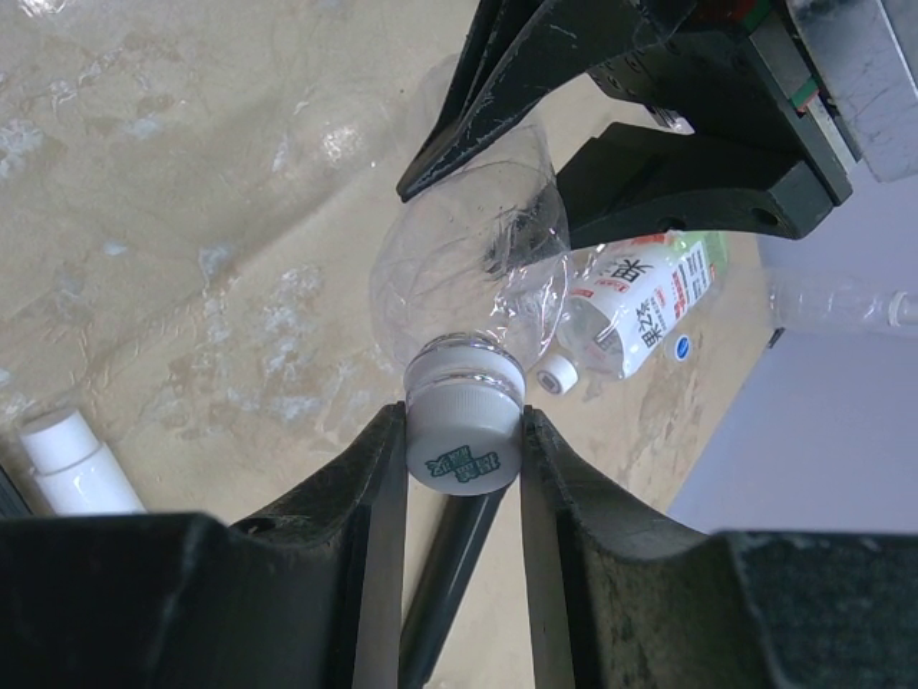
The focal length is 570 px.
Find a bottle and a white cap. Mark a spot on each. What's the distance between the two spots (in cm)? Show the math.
Bottle: at (639, 286), depth: about 44.6 cm
White cap: at (555, 373), depth: about 43.5 cm
Gap across the image: about 9.7 cm
Depth gap = 44.6 - 43.5 = 1.1 cm
Straight-line distance = sqrt(gap across the image^2 + depth gap^2) = sqrt(9.7^2 + 1.1^2) = 9.8 cm
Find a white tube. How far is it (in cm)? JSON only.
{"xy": [81, 480], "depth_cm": 25.6}
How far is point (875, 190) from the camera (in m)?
0.651
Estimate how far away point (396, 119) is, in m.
0.362
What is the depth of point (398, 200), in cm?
37.3
